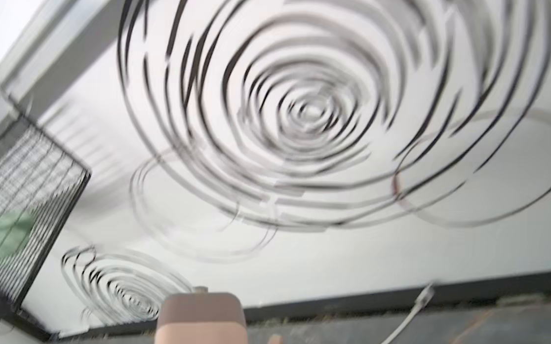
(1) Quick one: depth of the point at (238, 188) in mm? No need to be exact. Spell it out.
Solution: Three hundred seventy-seven millimetres
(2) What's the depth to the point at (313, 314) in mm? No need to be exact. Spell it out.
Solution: Four hundred fifty-six millimetres
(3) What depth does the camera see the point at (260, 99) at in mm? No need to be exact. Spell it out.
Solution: Three hundred three millimetres
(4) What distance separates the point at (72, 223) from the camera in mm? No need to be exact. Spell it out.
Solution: Four hundred seventy-eight millimetres
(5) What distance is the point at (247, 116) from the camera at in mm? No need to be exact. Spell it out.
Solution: Three hundred sixteen millimetres
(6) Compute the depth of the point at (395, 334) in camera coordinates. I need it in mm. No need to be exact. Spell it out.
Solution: Three hundred eighty-one millimetres
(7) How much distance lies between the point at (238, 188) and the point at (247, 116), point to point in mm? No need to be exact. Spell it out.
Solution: Ninety-two millimetres
